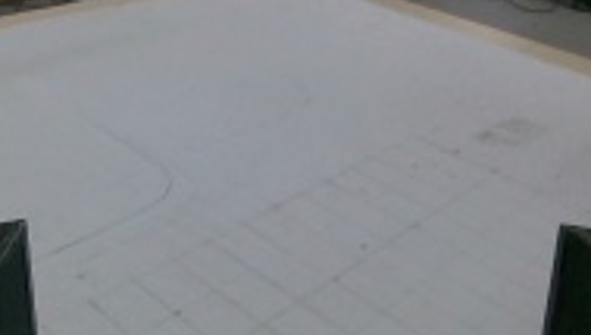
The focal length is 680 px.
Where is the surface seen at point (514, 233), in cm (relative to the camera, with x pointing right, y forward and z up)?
(9.7, 31.5, -3.0)

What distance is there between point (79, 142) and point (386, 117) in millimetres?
175

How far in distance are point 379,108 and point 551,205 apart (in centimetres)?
11.7

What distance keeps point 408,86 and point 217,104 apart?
5.27 inches

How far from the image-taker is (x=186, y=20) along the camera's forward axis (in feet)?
1.670

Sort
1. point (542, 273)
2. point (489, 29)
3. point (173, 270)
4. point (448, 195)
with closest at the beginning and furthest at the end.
point (173, 270) → point (542, 273) → point (448, 195) → point (489, 29)

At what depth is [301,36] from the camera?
0.514 meters

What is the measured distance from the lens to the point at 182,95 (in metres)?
0.393

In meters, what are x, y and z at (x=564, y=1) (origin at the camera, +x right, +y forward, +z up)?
(1.228, 3.363, 0.756)

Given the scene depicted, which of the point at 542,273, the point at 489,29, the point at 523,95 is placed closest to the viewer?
the point at 542,273

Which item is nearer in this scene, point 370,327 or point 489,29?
point 370,327

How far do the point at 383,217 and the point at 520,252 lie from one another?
60mm

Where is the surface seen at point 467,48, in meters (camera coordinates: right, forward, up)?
(0.126, 0.533, 0.087)

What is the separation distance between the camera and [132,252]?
262 mm

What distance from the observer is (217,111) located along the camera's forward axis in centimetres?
38.2

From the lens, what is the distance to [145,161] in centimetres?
32.4

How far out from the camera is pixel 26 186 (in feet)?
0.950

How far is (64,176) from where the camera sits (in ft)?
0.987

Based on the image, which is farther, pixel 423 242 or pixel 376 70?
pixel 376 70

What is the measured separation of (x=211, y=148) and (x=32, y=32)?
190 mm

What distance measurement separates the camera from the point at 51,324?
0.221 meters

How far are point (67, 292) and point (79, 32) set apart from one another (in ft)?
0.890

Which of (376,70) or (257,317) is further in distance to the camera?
(376,70)
